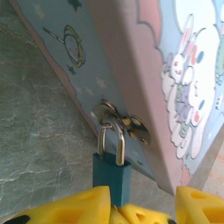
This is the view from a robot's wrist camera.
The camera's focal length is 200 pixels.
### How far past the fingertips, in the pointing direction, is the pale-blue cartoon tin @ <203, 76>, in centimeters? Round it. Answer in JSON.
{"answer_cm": 5}

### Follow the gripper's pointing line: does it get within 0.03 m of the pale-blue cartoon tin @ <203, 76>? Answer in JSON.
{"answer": false}

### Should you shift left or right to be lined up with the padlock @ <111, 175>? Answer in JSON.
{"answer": "left"}

